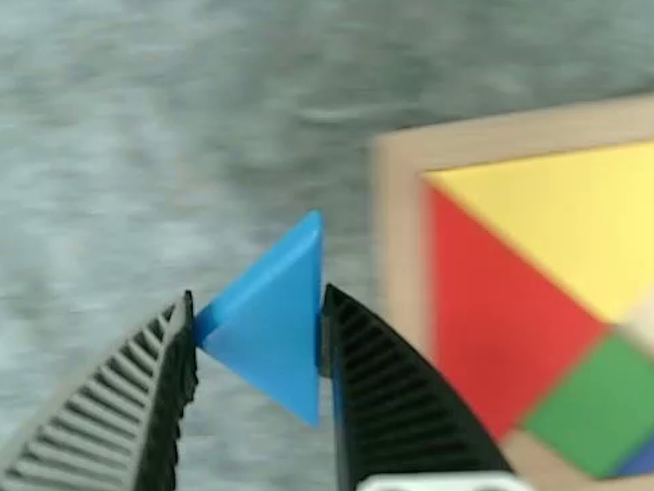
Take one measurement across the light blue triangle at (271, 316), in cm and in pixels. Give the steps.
Physical size ≈ 2.4 cm
Edge pixels: (197, 316), (320, 317)
Size in pixels = √((320 − 197)² + (317 − 316)²) = 123 px
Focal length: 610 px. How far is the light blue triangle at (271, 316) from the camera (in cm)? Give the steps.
Depth = focal length × physical size / size in pixels = 610 × 2.4 / 123 = 11.9 cm
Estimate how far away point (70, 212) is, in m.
0.15
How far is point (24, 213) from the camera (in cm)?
15.4
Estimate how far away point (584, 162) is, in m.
0.14
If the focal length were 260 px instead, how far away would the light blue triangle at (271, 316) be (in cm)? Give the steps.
Depth = focal length × physical size / size in pixels = 260 × 2.4 / 123 = 5.1 cm
